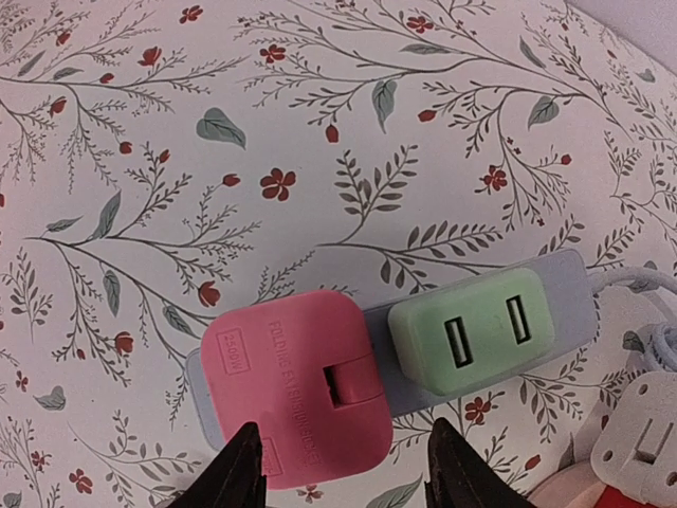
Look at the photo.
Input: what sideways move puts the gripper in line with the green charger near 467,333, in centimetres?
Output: Best guess: 3 cm to the right.
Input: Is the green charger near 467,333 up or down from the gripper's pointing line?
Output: It's up in the gripper's frame.
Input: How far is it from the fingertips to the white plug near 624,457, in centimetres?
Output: 13 cm from the fingertips.
